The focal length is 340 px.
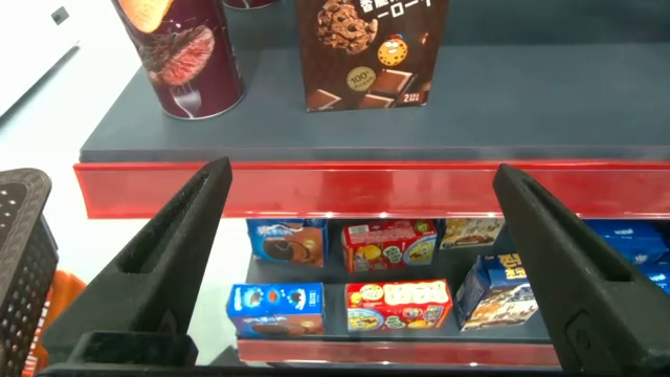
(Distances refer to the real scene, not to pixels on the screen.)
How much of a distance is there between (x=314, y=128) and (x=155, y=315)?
0.174 metres

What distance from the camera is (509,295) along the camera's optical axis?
0.430m

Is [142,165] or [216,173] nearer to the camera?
[216,173]

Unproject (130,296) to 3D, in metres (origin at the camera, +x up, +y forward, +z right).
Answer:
(-0.022, 0.072, -0.043)

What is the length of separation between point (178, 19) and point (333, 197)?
0.138 m

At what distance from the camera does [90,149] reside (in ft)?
0.781

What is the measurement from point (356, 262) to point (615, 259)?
18.19 inches

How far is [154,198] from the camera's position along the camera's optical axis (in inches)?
9.48

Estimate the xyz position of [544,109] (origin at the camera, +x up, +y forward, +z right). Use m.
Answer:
(0.057, 0.234, 0.146)

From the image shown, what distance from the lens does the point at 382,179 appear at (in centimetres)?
21.6

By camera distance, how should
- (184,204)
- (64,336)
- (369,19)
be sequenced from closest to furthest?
(64,336)
(184,204)
(369,19)

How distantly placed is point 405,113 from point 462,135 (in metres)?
0.041

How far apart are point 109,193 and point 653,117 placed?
0.376 metres

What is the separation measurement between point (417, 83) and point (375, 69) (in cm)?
3.1

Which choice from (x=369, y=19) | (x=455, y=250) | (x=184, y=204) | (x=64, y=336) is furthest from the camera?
(x=455, y=250)

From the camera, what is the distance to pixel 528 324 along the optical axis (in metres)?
0.502

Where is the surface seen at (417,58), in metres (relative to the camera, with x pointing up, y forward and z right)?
(0.085, 0.215, 0.053)

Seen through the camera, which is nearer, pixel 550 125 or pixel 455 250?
pixel 550 125

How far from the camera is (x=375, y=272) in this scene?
0.556 meters

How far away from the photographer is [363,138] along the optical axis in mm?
221

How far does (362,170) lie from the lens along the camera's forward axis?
21.3cm

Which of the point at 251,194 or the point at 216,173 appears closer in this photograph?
the point at 216,173

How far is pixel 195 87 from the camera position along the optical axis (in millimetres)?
226
